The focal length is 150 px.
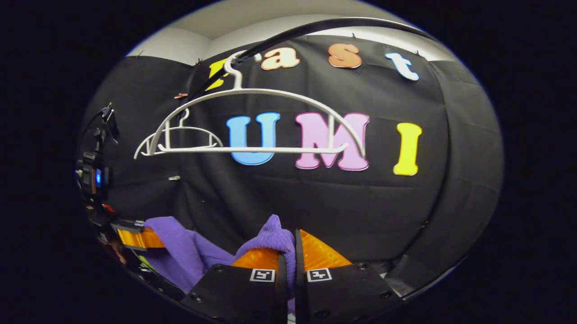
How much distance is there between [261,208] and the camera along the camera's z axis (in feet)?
2.378

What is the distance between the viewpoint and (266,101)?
0.646 m

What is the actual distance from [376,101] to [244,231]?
1.094 metres

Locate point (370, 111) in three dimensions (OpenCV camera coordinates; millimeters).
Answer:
(375, -280, 544)

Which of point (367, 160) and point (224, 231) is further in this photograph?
point (224, 231)

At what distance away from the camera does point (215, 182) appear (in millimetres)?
747

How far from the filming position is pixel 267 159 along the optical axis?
2.220 feet

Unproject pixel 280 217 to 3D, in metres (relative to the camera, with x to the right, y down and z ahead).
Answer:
(-0.045, 0.310, 0.707)

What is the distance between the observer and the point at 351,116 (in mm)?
566

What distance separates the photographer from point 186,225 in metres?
0.788

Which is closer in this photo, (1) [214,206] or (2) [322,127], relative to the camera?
(2) [322,127]

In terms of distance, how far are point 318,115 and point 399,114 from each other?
16.44 inches

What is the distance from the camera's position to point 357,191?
1.977 ft

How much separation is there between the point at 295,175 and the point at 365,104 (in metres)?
0.510

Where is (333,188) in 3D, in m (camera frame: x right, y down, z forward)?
(0.202, 0.119, 0.625)

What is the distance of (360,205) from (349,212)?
0.067 metres

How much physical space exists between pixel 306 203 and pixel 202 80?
3.570 feet

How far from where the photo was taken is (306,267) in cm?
7.3

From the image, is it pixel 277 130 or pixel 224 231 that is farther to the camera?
pixel 224 231

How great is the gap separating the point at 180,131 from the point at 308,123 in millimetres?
817

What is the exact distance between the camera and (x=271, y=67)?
605mm
